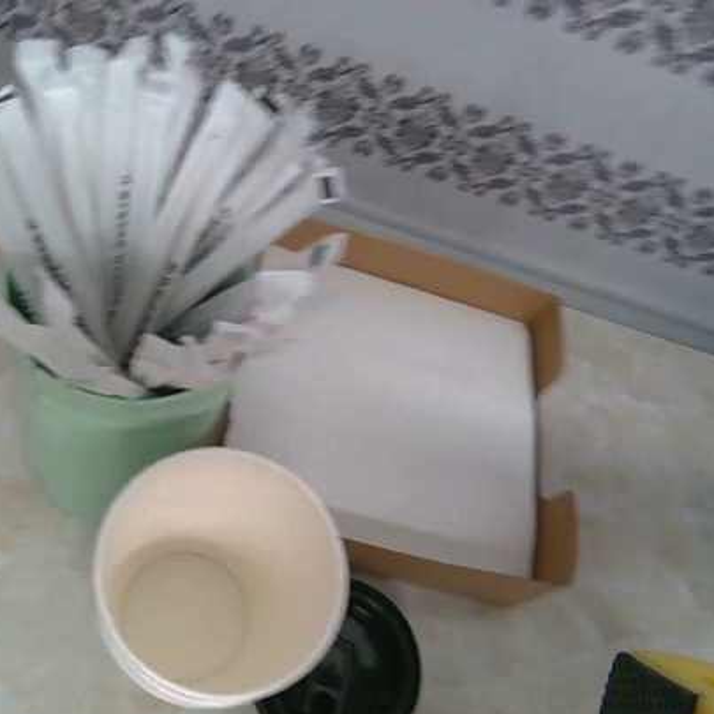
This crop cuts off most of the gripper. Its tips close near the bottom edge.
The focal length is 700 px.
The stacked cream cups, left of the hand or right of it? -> left
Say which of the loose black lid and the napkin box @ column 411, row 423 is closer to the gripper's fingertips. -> loose black lid
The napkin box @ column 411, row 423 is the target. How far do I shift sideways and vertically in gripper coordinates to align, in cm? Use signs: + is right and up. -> [9.4, -11.8]
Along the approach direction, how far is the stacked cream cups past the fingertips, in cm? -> 20.7
